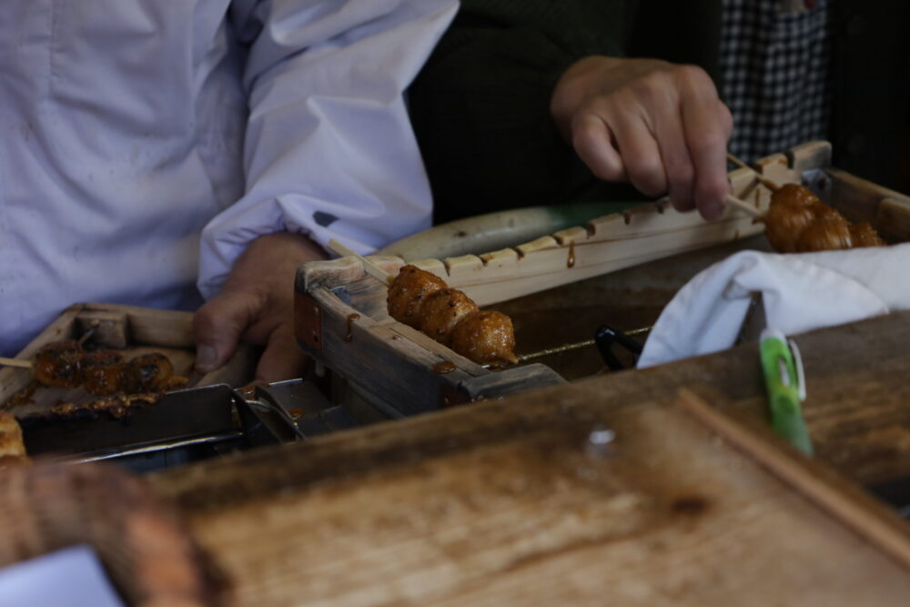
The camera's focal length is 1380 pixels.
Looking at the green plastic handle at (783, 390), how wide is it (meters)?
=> 0.017 meters
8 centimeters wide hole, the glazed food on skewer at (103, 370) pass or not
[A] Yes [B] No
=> [A]
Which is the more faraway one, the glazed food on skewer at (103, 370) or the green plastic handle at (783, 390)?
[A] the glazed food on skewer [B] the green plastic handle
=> [A]
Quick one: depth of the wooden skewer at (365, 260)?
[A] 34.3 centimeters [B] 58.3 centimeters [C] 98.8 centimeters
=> [C]
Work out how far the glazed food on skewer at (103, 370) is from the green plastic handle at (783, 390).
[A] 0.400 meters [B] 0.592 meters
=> [B]
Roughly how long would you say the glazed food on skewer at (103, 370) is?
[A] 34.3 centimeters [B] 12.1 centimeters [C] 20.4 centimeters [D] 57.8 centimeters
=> [B]
